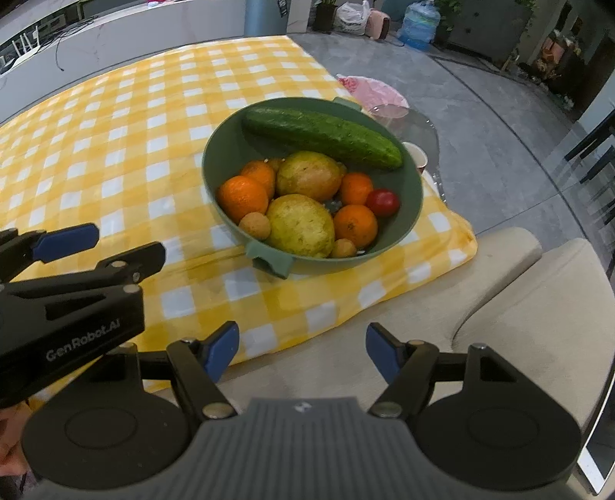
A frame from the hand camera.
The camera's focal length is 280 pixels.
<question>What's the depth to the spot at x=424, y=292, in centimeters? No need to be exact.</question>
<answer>31cm</answer>
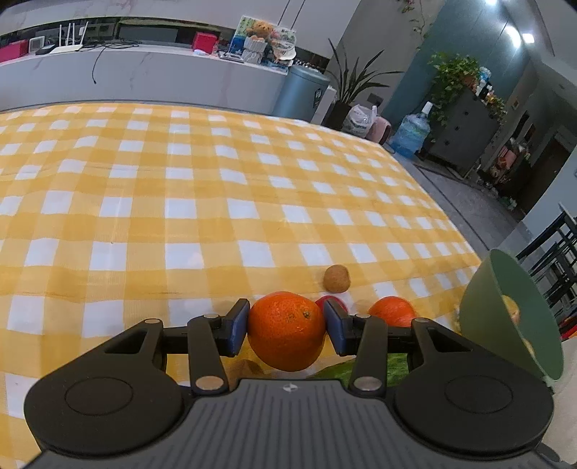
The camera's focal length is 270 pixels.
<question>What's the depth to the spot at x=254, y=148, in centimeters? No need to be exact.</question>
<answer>37cm</answer>
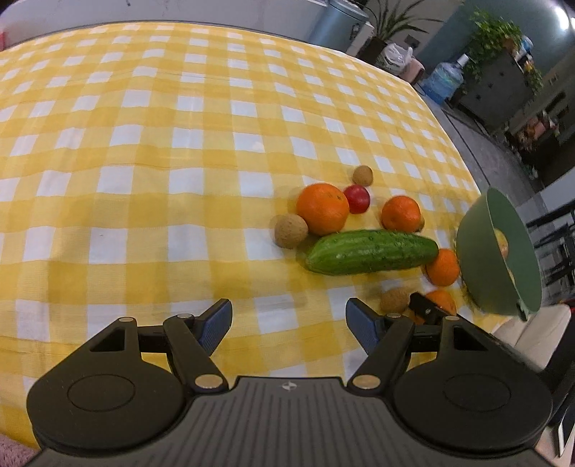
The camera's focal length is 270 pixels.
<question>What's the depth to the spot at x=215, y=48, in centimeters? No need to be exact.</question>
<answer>32cm</answer>
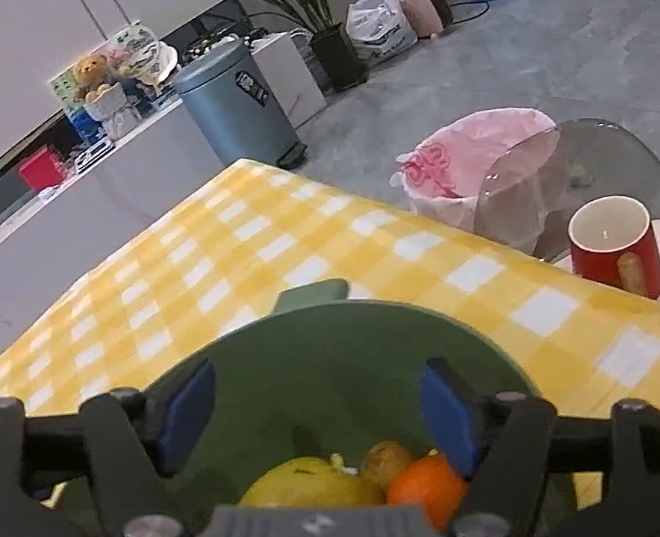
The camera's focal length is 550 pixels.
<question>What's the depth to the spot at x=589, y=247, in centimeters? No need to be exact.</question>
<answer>48cm</answer>
